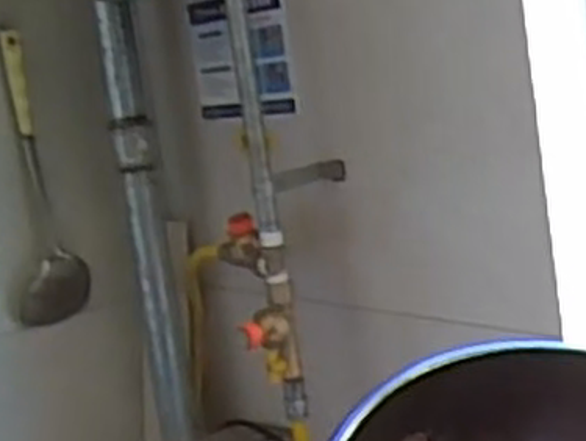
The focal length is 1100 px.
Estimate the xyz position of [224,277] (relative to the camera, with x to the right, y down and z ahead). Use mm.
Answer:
(-90, 74, 1449)

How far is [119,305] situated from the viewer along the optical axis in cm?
144.9

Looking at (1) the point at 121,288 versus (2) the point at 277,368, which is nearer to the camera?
(2) the point at 277,368

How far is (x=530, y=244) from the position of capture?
98.5 centimetres

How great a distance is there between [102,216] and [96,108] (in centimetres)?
13.7

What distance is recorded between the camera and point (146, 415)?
1.44 m

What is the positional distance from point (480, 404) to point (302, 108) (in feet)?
2.38

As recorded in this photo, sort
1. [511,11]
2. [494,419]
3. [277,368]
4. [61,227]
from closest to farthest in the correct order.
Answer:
[494,419] → [511,11] → [277,368] → [61,227]

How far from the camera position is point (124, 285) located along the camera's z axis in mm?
1435

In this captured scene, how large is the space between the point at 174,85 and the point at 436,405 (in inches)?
39.13

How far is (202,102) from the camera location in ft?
4.50

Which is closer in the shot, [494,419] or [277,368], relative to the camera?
[494,419]

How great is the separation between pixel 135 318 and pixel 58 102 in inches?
11.54

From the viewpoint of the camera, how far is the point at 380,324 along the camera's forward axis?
3.831ft

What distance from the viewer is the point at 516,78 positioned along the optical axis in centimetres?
95.3

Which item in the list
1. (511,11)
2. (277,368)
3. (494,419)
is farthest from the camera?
(277,368)

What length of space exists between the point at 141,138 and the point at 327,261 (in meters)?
0.33

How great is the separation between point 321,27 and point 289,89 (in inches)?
3.62

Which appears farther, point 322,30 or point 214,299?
point 214,299

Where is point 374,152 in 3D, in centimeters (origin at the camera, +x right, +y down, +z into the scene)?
(8.6, -7.2, 116.2)

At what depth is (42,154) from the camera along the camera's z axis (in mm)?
1353

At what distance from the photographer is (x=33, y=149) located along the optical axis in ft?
4.41

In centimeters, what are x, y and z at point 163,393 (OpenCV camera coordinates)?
(-16.1, 21.4, 138.1)
